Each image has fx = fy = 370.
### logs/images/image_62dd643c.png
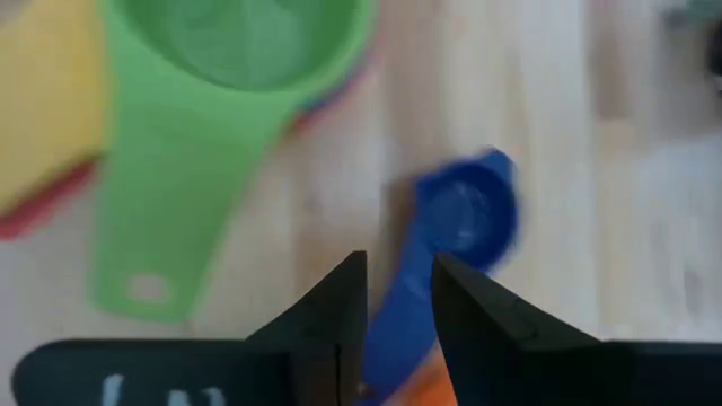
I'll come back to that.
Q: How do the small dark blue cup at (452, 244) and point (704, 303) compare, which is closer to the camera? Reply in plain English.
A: Going with the small dark blue cup at (452, 244).
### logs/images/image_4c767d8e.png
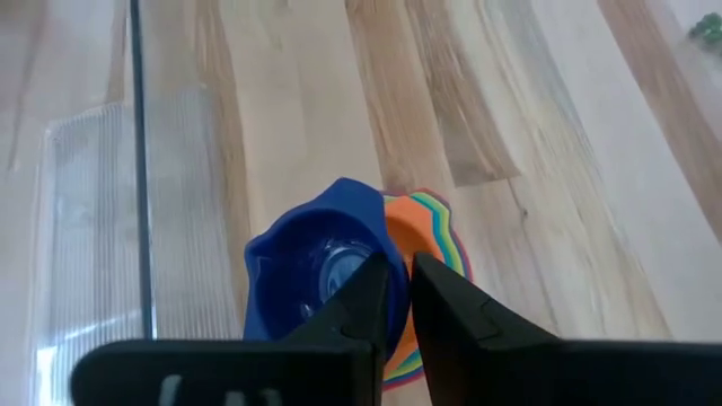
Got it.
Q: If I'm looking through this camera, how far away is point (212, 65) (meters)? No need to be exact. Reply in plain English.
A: That's 0.28 meters.
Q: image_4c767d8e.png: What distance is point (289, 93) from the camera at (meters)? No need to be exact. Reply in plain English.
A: 0.26 meters or so.
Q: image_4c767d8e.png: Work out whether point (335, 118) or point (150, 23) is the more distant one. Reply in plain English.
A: Point (150, 23).
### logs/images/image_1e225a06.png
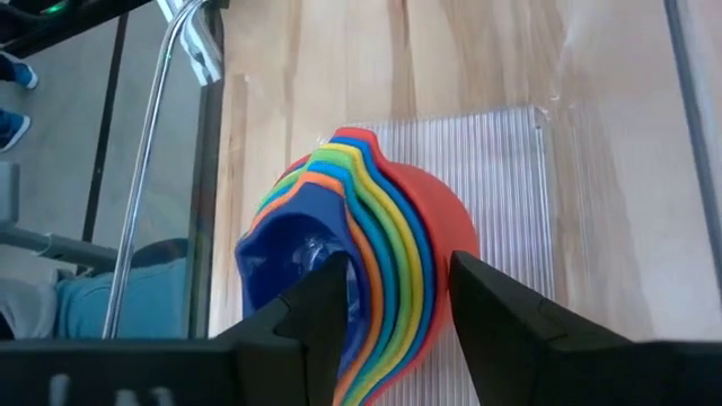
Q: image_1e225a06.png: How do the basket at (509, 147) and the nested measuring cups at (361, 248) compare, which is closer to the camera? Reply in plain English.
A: The nested measuring cups, I think.
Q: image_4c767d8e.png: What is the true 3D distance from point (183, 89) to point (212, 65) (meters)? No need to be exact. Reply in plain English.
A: Roughly 0.03 meters.
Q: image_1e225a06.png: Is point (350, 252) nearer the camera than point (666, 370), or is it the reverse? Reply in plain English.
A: It's point (666, 370).
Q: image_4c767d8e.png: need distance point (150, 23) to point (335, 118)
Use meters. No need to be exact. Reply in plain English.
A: approx 0.19 meters
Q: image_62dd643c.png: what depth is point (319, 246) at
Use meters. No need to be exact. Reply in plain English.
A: Maybe 0.17 meters.
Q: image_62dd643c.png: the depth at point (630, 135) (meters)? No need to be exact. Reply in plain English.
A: Point (630, 135) sits about 0.22 meters away.
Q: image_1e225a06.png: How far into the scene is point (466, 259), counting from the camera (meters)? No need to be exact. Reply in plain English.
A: It's about 0.10 meters away.
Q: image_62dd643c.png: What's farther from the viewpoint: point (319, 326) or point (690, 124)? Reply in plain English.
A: My answer is point (690, 124).
